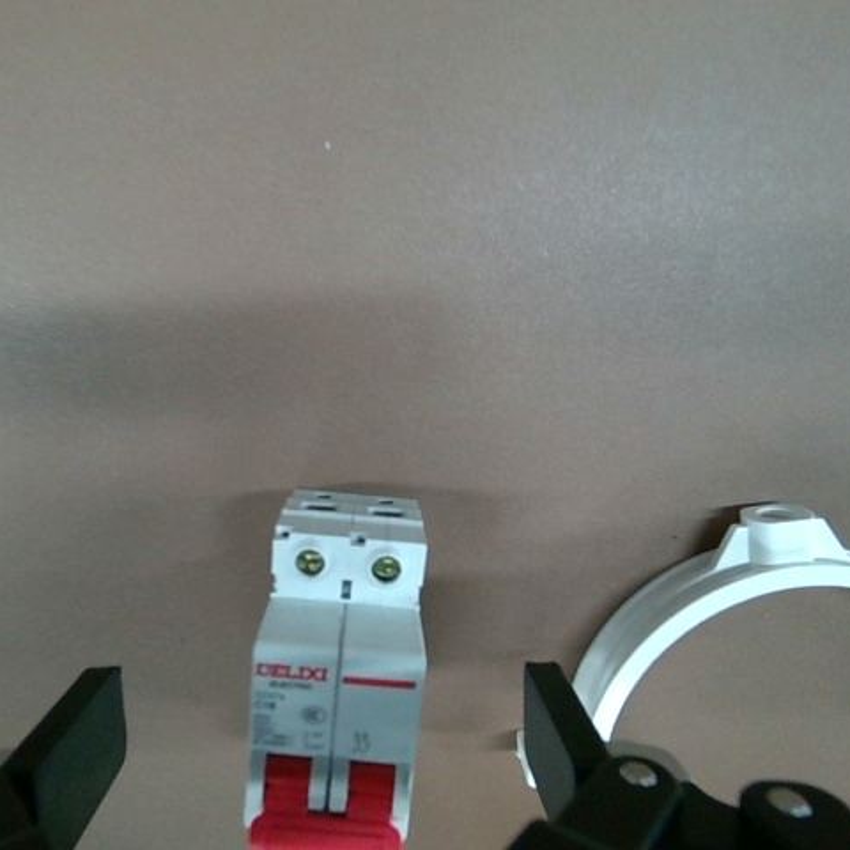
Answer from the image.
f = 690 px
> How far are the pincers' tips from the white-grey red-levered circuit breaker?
Approx. 0.022 m.
